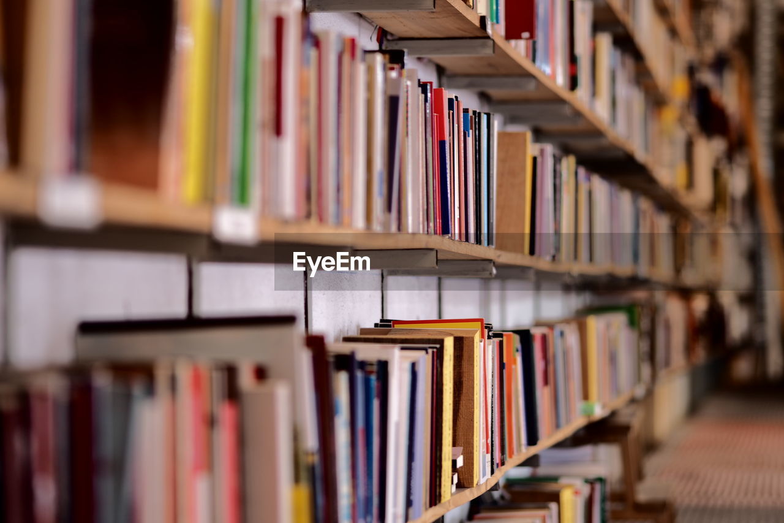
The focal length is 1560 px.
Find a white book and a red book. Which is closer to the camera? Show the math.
White book: pixel (376, 140), depth ≈ 198.0 cm
Red book: pixel (198, 442), depth ≈ 161.4 cm
Depths: 161.4 < 198.0
Closer: red book
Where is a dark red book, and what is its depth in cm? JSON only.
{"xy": [435, 160], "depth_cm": 225.4}
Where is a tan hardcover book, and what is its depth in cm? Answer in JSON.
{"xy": [459, 393], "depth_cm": 235.9}
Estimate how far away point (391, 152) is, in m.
2.021
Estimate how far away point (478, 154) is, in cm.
248.1
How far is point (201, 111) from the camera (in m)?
1.616
